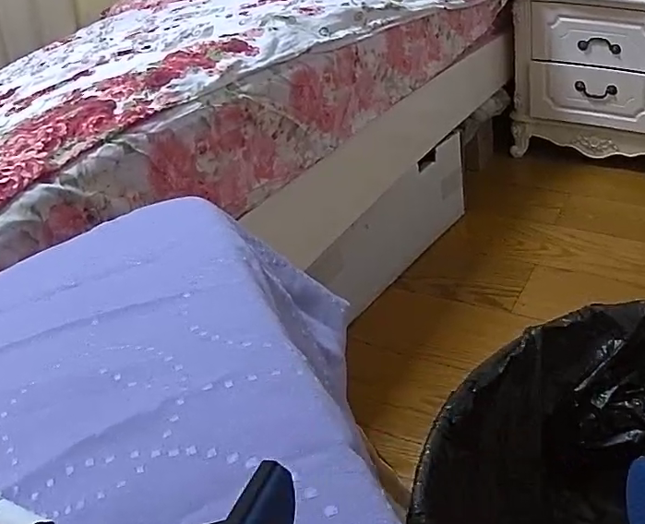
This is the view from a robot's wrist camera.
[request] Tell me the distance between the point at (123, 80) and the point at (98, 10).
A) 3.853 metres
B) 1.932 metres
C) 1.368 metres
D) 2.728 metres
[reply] D
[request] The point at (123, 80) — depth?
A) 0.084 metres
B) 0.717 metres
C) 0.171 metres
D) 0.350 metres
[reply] B
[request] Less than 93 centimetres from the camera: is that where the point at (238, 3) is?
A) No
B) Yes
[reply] A
